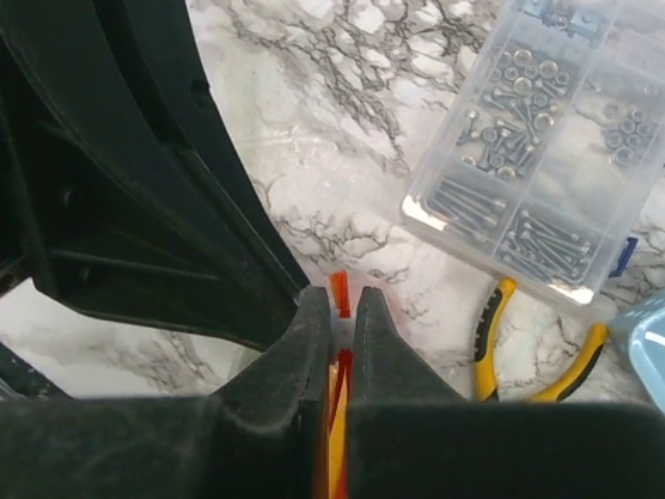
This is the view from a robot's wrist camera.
Point (6, 279) appears at a camera distance of 16.4 cm.
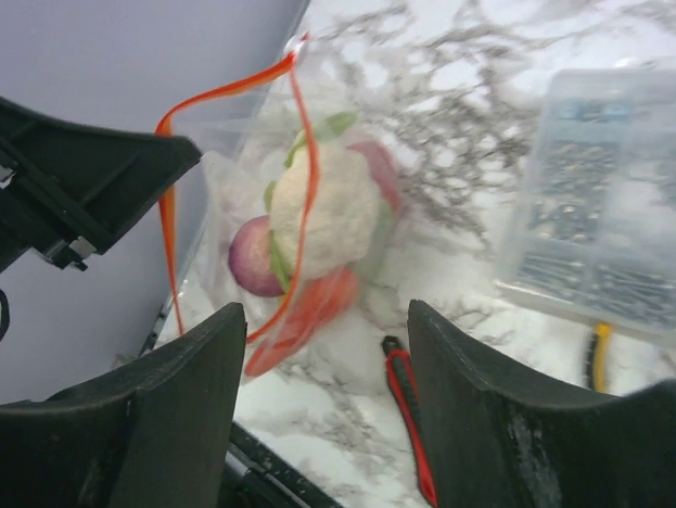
Point (86, 20) appears at a camera distance of 45.7 cm.
